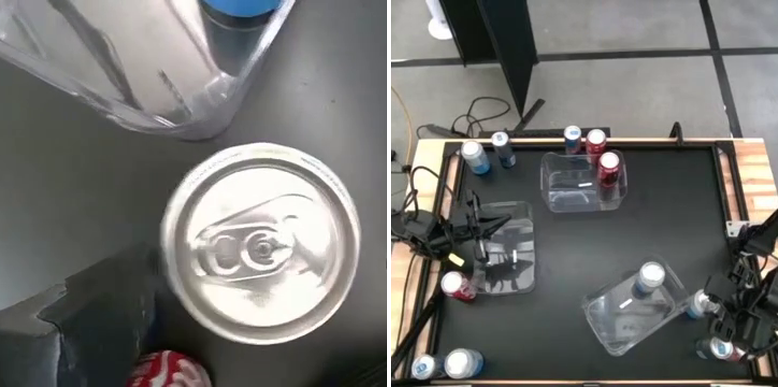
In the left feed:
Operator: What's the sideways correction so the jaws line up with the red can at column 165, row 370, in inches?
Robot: left: 2.1 in
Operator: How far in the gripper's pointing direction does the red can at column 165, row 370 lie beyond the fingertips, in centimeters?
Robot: 5.1 cm
